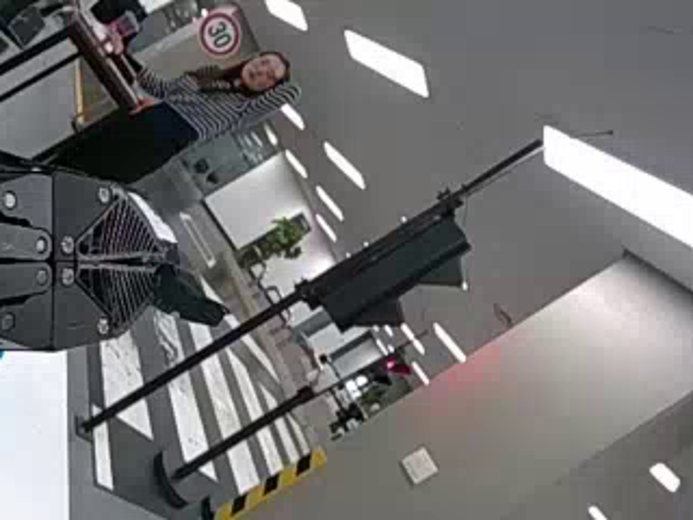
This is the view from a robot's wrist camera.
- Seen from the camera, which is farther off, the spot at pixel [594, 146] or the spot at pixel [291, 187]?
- the spot at pixel [291, 187]
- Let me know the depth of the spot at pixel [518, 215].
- ~3.42 meters
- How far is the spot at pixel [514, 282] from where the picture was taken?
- ~4.12 meters
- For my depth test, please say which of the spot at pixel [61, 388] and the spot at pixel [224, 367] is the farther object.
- the spot at pixel [224, 367]
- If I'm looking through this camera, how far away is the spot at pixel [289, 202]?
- ~7.29 meters
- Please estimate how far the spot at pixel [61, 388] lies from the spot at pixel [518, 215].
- ~3.25 meters
